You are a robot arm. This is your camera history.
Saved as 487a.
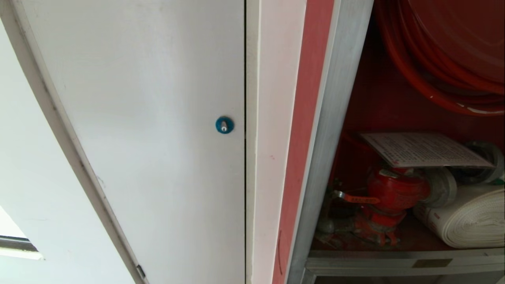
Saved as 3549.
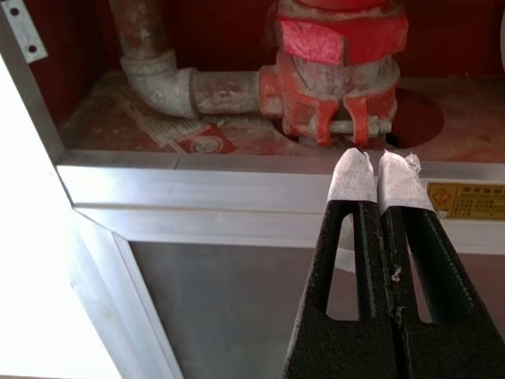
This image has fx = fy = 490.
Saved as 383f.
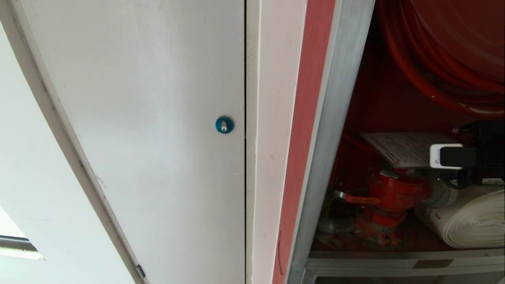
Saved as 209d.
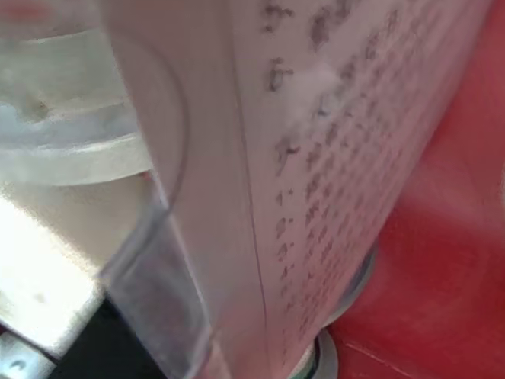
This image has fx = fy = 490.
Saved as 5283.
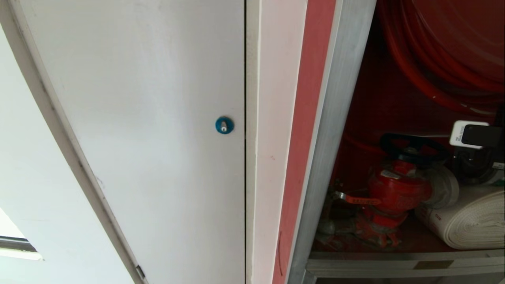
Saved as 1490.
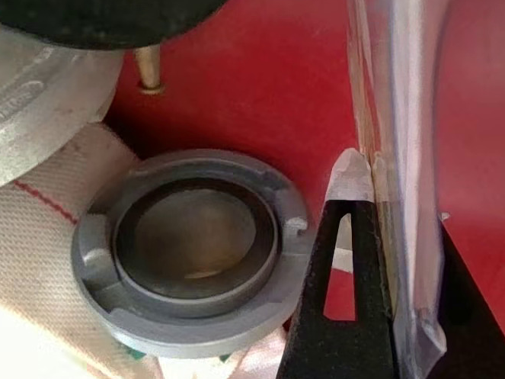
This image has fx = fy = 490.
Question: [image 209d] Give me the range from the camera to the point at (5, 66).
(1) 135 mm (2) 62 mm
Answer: 1

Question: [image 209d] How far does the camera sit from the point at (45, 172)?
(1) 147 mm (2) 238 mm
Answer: 1

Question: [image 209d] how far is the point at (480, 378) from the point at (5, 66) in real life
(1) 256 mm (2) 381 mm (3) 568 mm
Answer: 2

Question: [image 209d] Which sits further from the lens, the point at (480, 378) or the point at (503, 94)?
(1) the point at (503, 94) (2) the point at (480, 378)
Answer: 2

